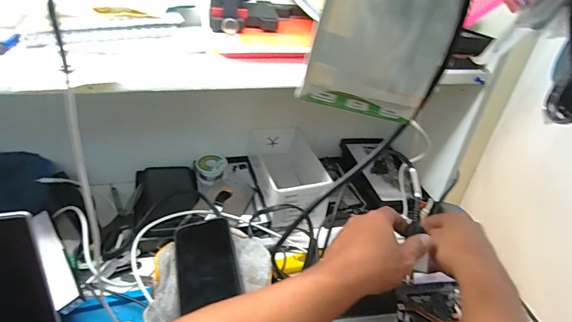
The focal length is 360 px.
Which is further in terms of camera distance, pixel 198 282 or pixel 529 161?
pixel 529 161

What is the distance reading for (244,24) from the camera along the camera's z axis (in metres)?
0.443

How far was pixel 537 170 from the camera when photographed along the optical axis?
51.48 inches

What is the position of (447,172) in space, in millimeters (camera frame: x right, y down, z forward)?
(269, 19, 600)

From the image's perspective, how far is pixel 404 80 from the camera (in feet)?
0.860

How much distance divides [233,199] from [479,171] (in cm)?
121.0

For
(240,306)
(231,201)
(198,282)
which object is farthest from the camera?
(231,201)

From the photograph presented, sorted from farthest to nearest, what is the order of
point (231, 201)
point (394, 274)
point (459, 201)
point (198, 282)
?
point (459, 201), point (231, 201), point (198, 282), point (394, 274)

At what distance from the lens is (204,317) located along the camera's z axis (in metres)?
0.269

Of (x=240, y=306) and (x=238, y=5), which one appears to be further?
(x=238, y=5)

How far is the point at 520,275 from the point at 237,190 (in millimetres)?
1320

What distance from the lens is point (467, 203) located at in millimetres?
1506

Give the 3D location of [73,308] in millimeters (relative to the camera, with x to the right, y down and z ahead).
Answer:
(-240, 167, 406)

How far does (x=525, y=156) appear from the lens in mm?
1321

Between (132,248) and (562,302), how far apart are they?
149.7 cm

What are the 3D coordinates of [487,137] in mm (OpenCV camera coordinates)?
(770, -88, 1380)

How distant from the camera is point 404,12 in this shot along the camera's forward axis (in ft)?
0.768

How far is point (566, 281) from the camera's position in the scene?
1.285 meters

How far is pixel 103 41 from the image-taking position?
17.05 inches

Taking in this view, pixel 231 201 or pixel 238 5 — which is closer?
pixel 238 5

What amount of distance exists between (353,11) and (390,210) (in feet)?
0.916

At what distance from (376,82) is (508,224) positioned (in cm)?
144.9

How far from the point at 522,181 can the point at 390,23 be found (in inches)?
55.00
